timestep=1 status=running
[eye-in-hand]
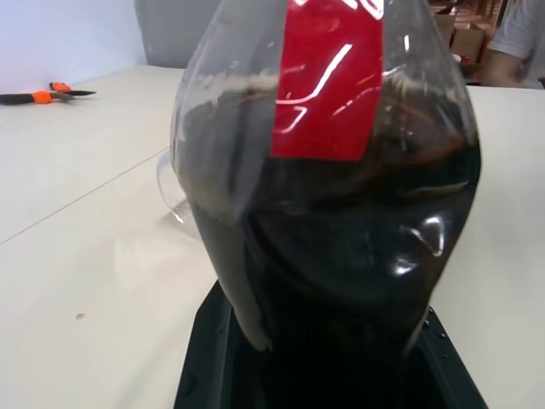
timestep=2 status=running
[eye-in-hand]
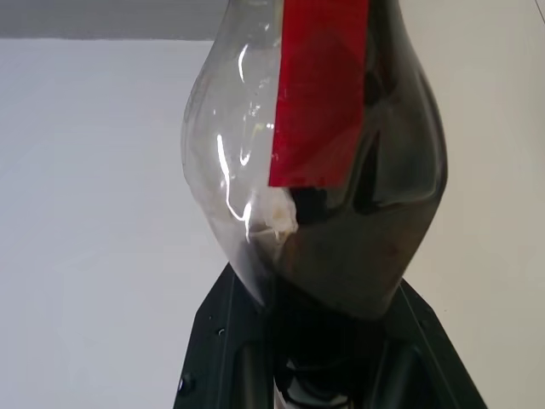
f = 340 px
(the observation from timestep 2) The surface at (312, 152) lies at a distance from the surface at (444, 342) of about 4.6 centimeters.
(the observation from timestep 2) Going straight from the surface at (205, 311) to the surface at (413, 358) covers 4.1 centimeters.
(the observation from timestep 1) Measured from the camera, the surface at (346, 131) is 9.6 centimeters away.
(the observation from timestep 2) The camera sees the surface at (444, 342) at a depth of 6.4 centimeters.
